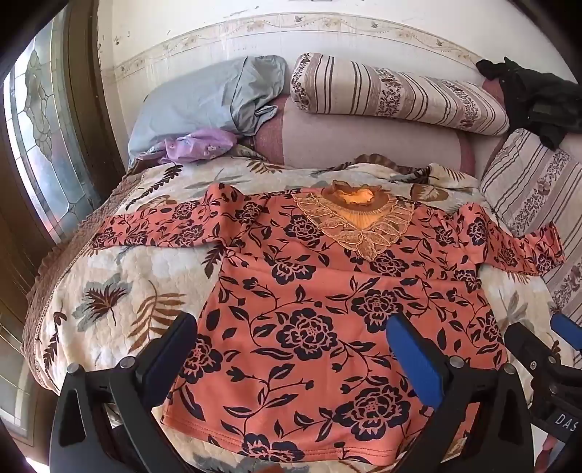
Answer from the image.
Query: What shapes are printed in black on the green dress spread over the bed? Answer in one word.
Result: Flowers, but the dress is orange-red.
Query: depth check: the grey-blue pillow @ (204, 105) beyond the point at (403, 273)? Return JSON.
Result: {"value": true}
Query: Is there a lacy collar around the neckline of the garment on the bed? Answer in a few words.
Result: Yes, a tan lacy one.
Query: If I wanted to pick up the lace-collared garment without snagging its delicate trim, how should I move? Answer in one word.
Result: Gently
